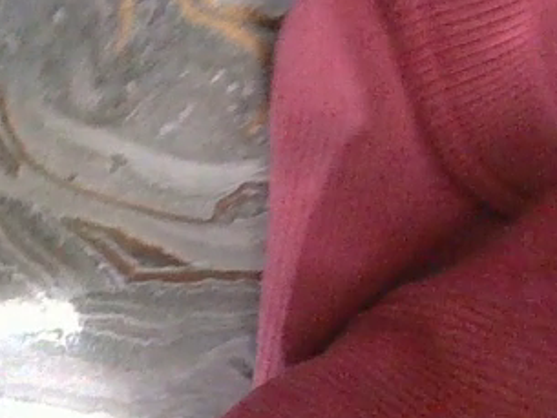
5 cm — is point <183, 174> closer than that to the camera?
=> No.
Say whether point <336, 336> is located less than 20 cm from the camera that shot this.
=> Yes.
Which of point <95, 411> and point <214, 22> is at the front, depth-wise?
=> point <214, 22>
Point <117, 386> from point <95, 411>, distance (cm)?
=> 0.6
